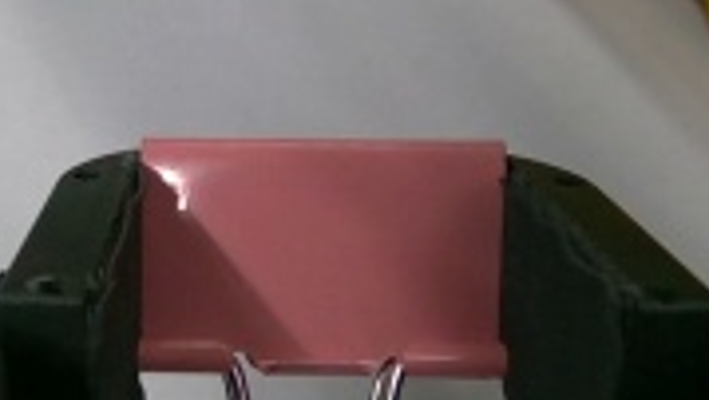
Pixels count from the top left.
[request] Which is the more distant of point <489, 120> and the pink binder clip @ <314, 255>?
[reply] Point <489, 120> is more distant.
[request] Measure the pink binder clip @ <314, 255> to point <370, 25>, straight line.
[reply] ~4.3 inches
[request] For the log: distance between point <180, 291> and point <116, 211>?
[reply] Approximately 0.5 inches.
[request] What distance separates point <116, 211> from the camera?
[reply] It's roughly 3.3 inches from the lens.
